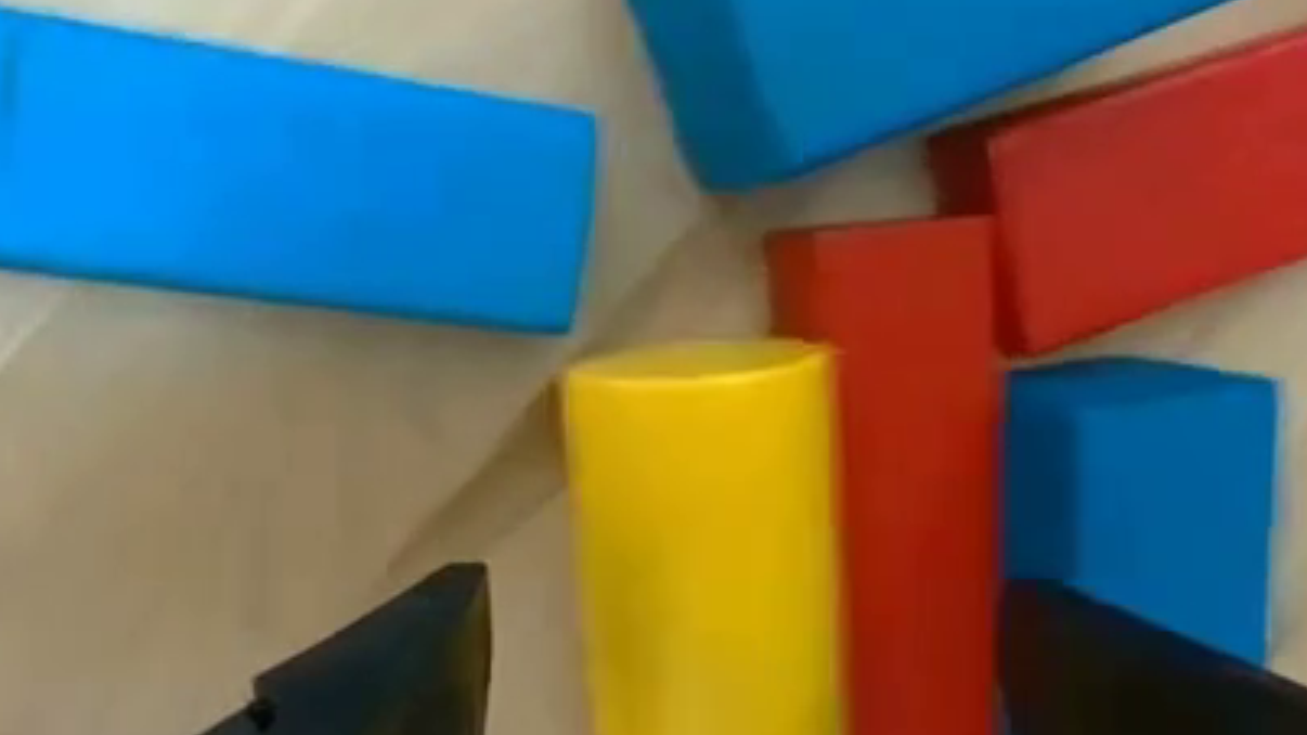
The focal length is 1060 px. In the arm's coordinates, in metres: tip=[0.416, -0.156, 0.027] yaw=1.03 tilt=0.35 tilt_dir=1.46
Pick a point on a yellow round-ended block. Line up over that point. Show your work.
Yellow round-ended block: at (713, 616)
Going straight down, the gripper lands at: (745, 625)
Offset right in the picture ≈ -0.003 m
Offset up in the picture ≈ 0.002 m
Picture right, in the arm's axes = (cos(yaw), sin(yaw)) = (cos(1.03), sin(1.03)) = (0.515, 0.857)
Picture up, in the arm's axes = (-sin(yaw), cos(yaw)) = (-0.857, 0.515)
Move = offset right · picture right + offset up · picture up = -0.003 · (0.515, 0.857) + 0.002 · (-0.857, 0.515) = (-0.003, -0.002) m
Goal = tip + move = (0.416, -0.156) + (-0.003, -0.002) = (0.413, -0.158) m
Length of the move = √((-0.003)² + (-0.002)²) = 0.004 m
Lined up already (within 0.02 m)? 0.004 < 0.02, so yes
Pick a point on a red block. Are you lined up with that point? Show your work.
Red block: at (924, 502)
Going straight down, the gripper lands at: (745, 625)
Offset right in the picture ≈ 0.028 m
Offset up in the picture ≈ 0.008 m
Picture right, in the arm's axes = (cos(yaw), sin(yaw)) = (cos(1.03), sin(1.03)) = (0.515, 0.857)
Picture up, in the arm's axes = (-sin(yaw), cos(yaw)) = (-0.857, 0.515)
Move = offset right · picture right + offset up · picture up = 0.028 · (0.515, 0.857) + 0.008 · (-0.857, 0.515) = (0.008, 0.028) m
Goal = tip + move = (0.416, -0.156) + (0.008, 0.028) = (0.424, -0.128) m
Length of the move = √(0.008² + 0.028²) = 0.029 m
Lined up (within 0.02 m)? 0.029 ≥ 0.02, so no
